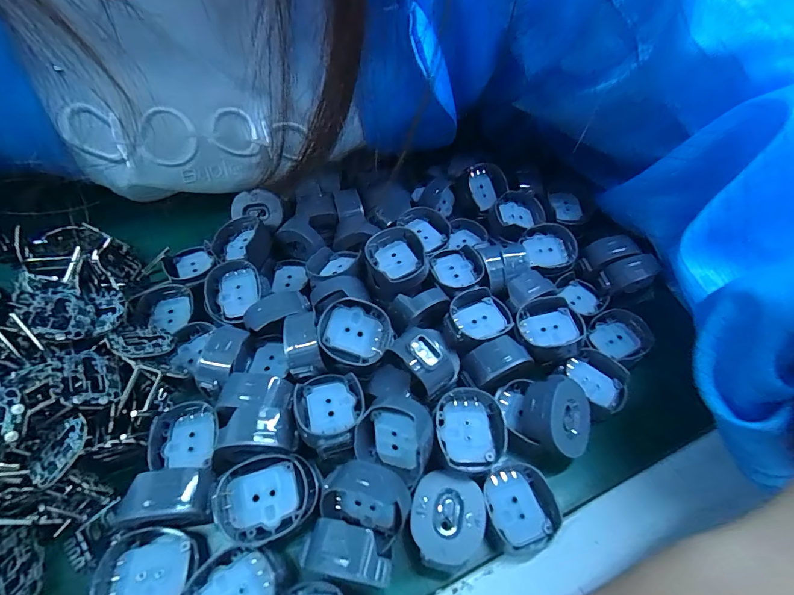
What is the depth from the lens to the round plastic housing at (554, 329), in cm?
17.0
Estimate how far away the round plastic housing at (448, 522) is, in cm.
13.2
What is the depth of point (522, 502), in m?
0.131
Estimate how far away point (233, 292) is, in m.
0.172
